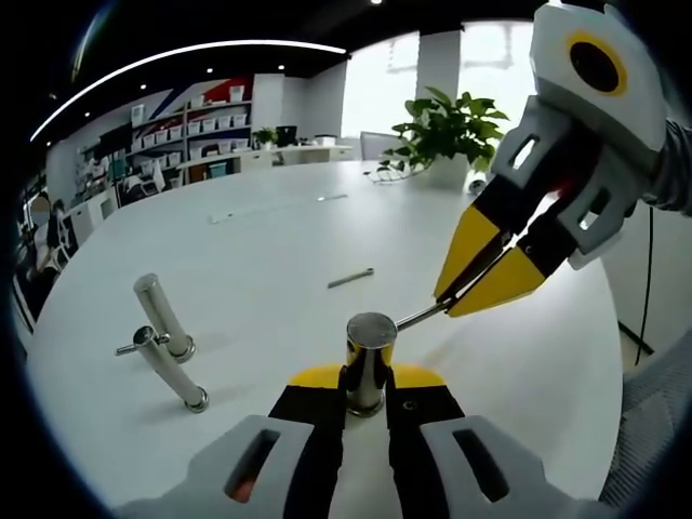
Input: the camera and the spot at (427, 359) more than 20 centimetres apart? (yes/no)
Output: no
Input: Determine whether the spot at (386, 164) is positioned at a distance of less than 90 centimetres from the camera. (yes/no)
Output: yes
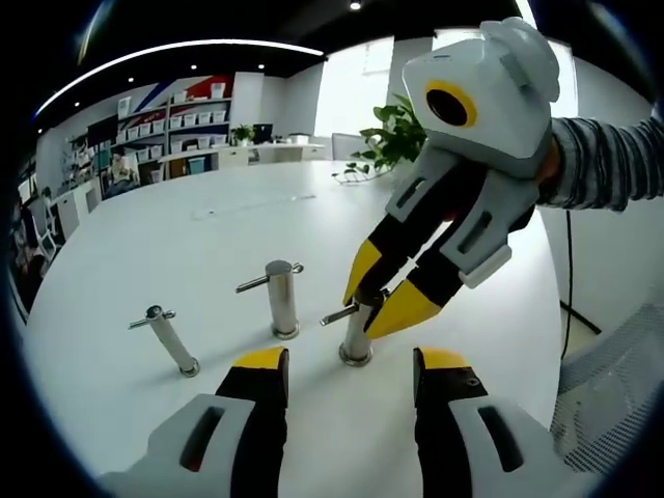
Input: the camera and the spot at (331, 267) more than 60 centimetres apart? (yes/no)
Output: no
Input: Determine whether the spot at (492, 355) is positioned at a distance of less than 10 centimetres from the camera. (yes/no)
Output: no
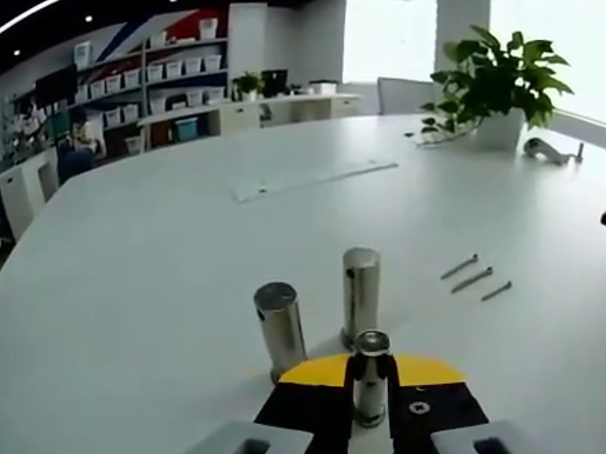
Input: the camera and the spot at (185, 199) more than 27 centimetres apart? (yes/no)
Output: yes
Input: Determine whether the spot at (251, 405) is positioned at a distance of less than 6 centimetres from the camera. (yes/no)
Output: no
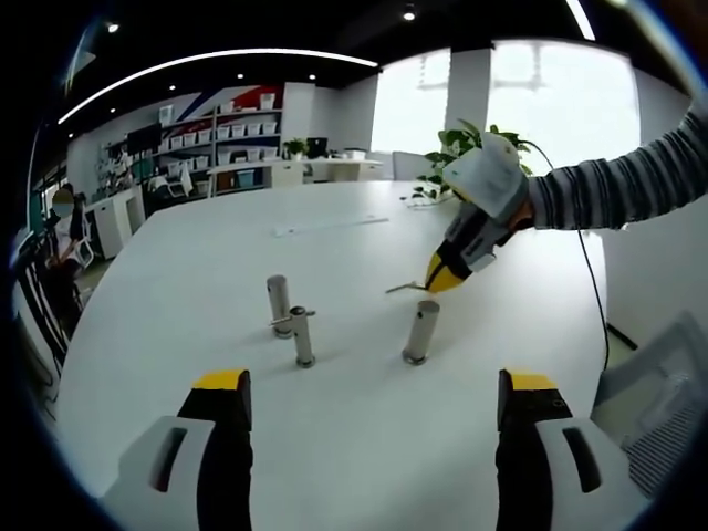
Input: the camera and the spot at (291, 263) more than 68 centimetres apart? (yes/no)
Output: no
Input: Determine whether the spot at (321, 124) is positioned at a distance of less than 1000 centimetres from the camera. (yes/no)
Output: yes
